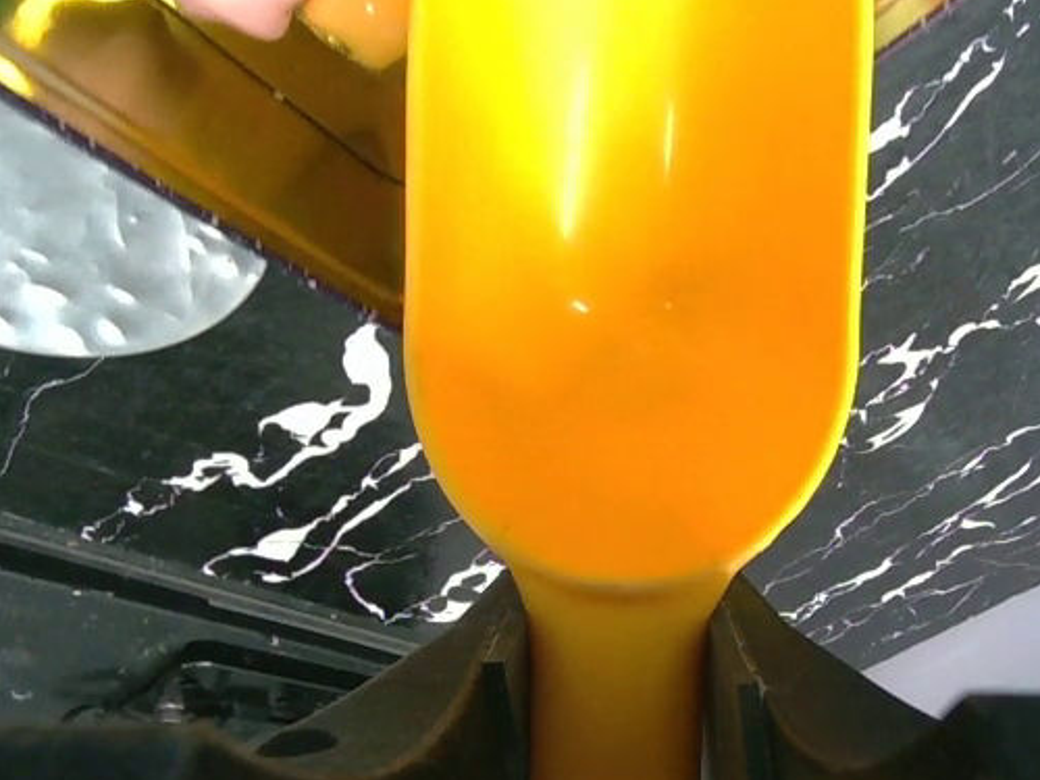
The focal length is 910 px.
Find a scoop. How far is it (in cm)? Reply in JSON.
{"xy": [639, 73], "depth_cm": 11.9}
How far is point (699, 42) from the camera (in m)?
0.12
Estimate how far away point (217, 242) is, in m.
0.18
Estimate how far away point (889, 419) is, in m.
0.32
